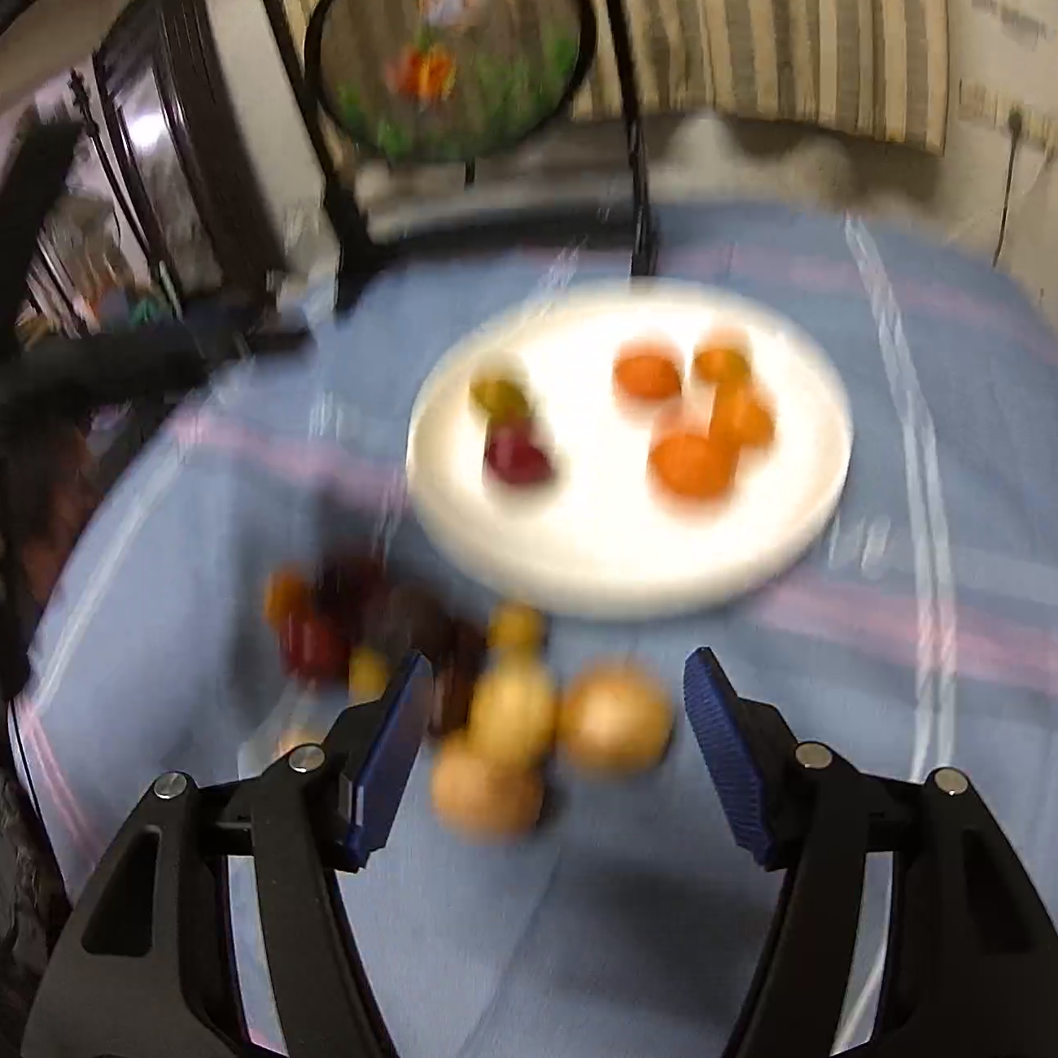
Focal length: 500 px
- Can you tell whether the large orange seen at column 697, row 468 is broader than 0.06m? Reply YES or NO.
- NO
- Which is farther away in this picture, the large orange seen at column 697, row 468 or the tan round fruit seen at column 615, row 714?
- the large orange
